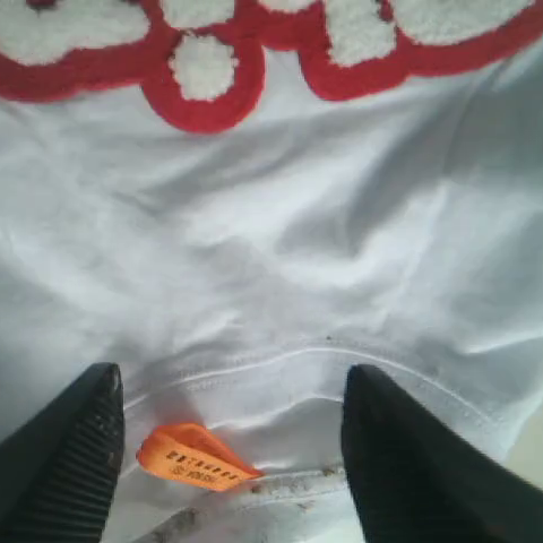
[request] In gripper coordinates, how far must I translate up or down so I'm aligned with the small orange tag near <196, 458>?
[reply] Down by 4.8 centimeters
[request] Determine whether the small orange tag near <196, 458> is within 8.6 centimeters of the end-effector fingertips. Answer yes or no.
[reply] Yes
